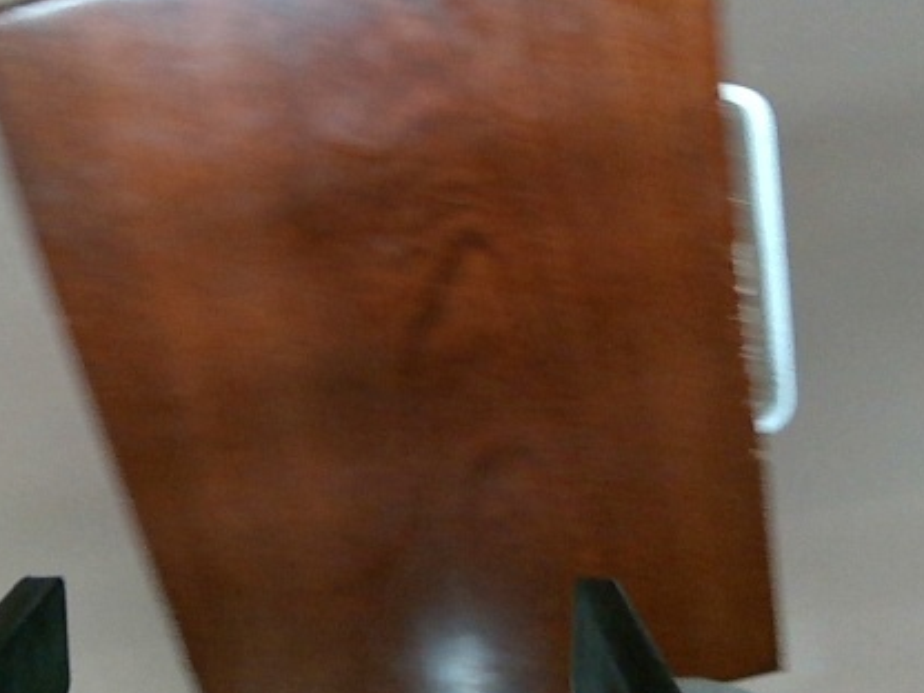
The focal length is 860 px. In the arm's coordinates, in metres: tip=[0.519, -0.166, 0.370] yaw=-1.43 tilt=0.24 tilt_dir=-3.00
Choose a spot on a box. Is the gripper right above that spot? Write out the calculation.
Box: pixel (389, 309)
Going straight down, the gripper lands at: (346, 299)
Gap right in the picture ≈ 0.016 m
Gap up in the picture ≈ -0.005 m
Picture right, in the arm's axes = (cos(yaw), sin(yaw)) = (cos(-1.43), sin(-1.43)) = (0.140, -0.990)
Picture up, in the arm's axes = (-sin(yaw), cos(yaw)) = (0.990, 0.140)
Move = gap right × picture right + gap up × picture up = 0.016 × (0.140, -0.990) + (-0.005) × (0.990, 0.140) = (-0.003, -0.017) m
Goal = tip + move = (0.519, -0.166) + (-0.003, -0.017) = (0.516, -0.183) m
Distance to move = √((-0.003)² + (-0.017)²) = 0.017 m
Lined up (within 0.02 m)? 0.017 < 0.02, so yes
